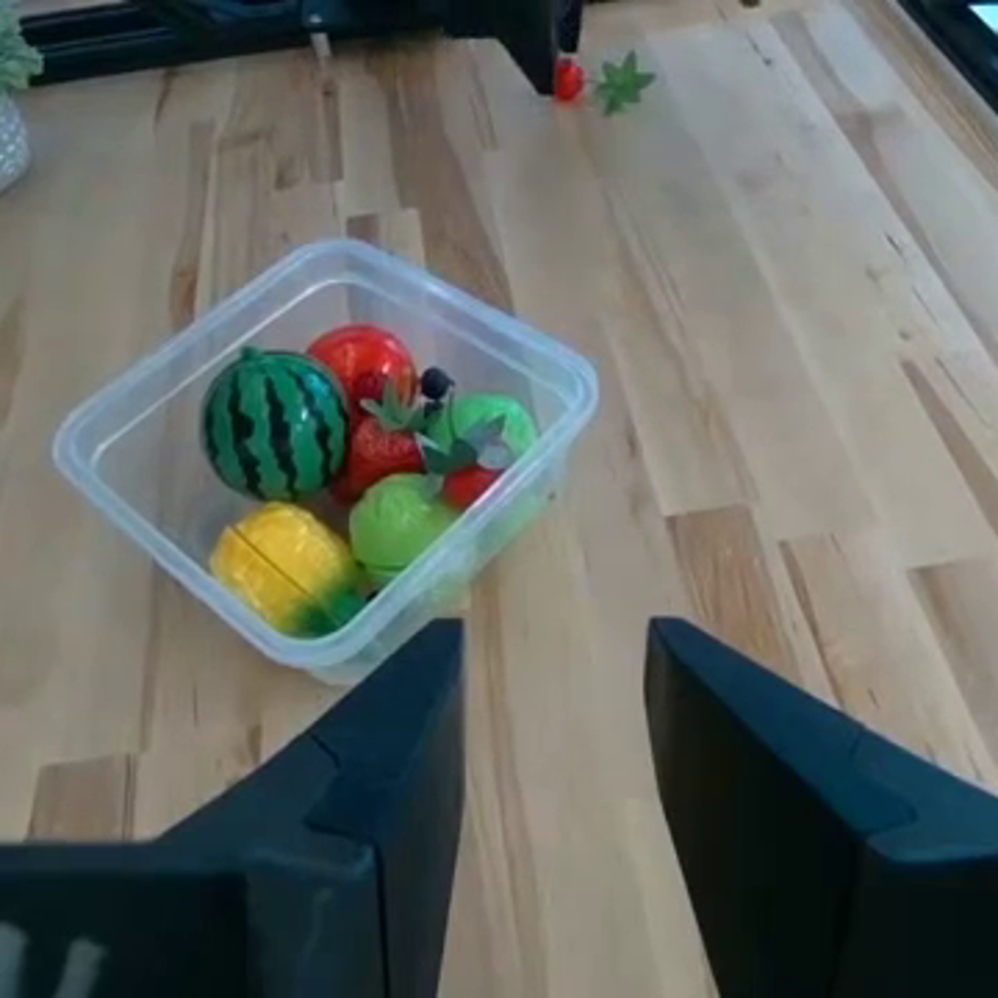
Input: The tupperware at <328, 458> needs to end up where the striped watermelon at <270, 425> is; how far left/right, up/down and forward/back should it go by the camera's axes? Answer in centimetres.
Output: 2.2 left, 1.3 up and 1.0 back
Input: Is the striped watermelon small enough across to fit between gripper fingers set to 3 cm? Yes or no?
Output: no
